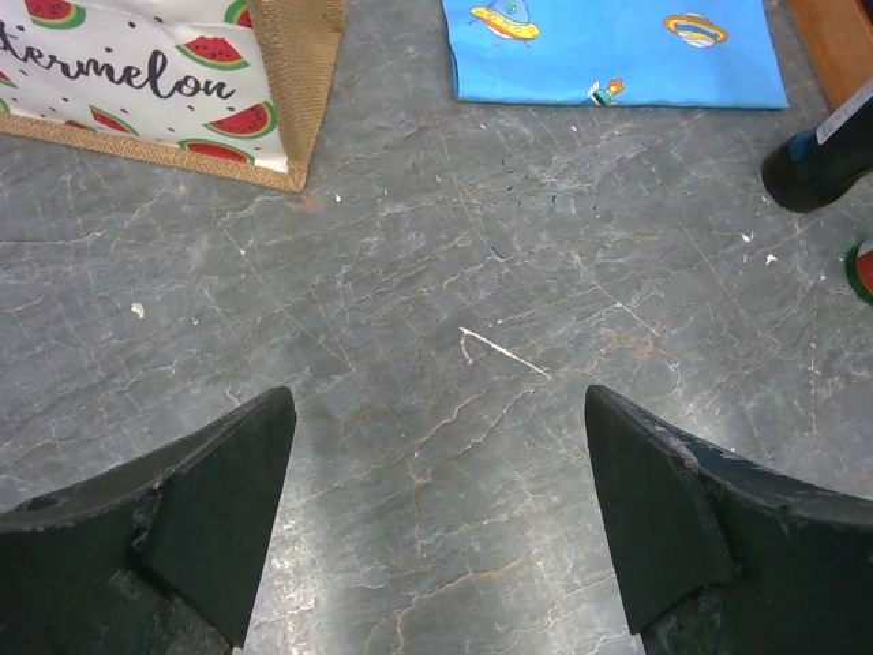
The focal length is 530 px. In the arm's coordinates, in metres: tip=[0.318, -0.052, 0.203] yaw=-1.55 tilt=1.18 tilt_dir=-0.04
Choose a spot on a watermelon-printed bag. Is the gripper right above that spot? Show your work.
Watermelon-printed bag: at (213, 88)
Where the gripper would land: (393, 445)
Error right in the picture ≈ -0.106 m
Error up in the picture ≈ 0.181 m
Picture right, in the arm's axes = (cos(yaw), sin(yaw)) = (cos(-1.55), sin(-1.55)) = (0.021, -1.000)
Picture up, in the arm's axes = (-sin(yaw), cos(yaw)) = (1.000, 0.021)
Move = error right × picture right + error up × picture up = -0.106 × (0.021, -1.000) + 0.181 × (1.000, 0.021) = (0.179, 0.110) m
Goal = tip + move = (0.318, -0.052) + (0.179, 0.110) = (0.497, 0.058) m
Length of the move = √(0.179² + 0.110²) = 0.210 m
Lined up (within 0.02 m)? 0.210 ≥ 0.02, so no
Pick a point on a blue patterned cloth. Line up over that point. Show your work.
Blue patterned cloth: at (699, 53)
Where the gripper would land: (393, 445)
Error right in the picture ≈ 0.245 m
Error up in the picture ≈ 0.316 m
Picture right, in the arm's axes = (cos(yaw), sin(yaw)) = (cos(-1.55), sin(-1.55)) = (0.021, -1.000)
Picture up, in the arm's axes = (-sin(yaw), cos(yaw)) = (1.000, 0.021)
Move = error right × picture right + error up × picture up = 0.245 × (0.021, -1.000) + 0.316 × (1.000, 0.021) = (0.321, -0.238) m
Goal = tip + move = (0.318, -0.052) + (0.321, -0.238) = (0.639, -0.290) m
Length of the move = √(0.321² + (-0.238)²) = 0.400 m
Lined up before the move (within 0.02 m)? 0.400 ≥ 0.02, so no
